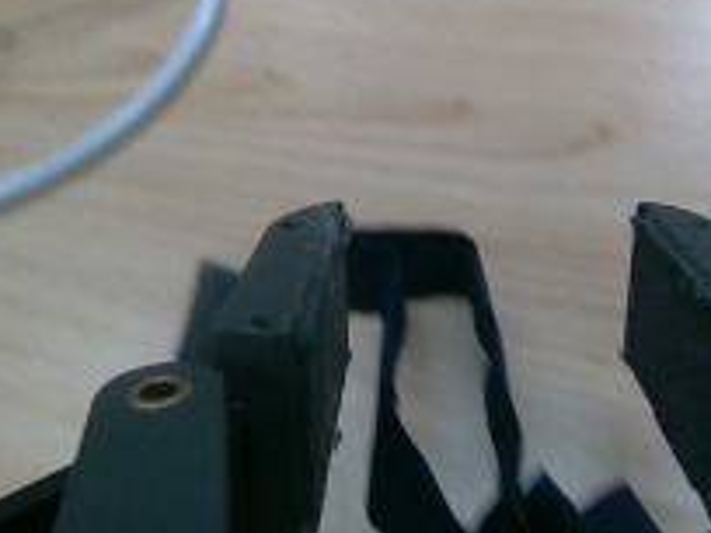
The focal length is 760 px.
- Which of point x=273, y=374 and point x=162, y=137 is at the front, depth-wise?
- point x=273, y=374
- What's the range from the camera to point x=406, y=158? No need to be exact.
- roughly 168 mm
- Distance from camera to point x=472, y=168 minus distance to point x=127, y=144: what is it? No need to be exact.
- roughly -25 mm
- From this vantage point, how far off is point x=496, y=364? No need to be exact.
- roughly 138 mm
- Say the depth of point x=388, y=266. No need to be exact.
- roughly 147 mm
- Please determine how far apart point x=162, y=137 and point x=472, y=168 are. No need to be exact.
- roughly 76 mm
